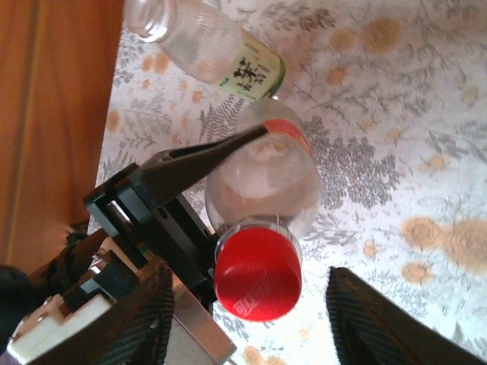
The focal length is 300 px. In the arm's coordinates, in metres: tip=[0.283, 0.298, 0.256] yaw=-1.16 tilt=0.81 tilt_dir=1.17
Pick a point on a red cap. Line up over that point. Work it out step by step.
Red cap: pixel (257, 270)
Going straight down, the gripper lands at: (250, 284)
Error right in the picture ≈ 0.005 m
Error up in the picture ≈ 0.006 m
Picture right, in the arm's axes = (cos(yaw), sin(yaw)) = (cos(-1.16), sin(-1.16)) = (0.399, -0.917)
Picture up, in the arm's axes = (-sin(yaw), cos(yaw)) = (0.917, 0.399)
Move = error right × picture right + error up × picture up = 0.005 × (0.399, -0.917) + 0.006 × (0.917, 0.399) = (0.007, -0.002) m
Goal = tip + move = (0.283, 0.298) + (0.007, -0.002) = (0.290, 0.296) m
Distance to move = √(0.007² + (-0.002)²) = 0.007 m
Lined up before the move (within 0.02 m)? 0.007 < 0.02, so yes
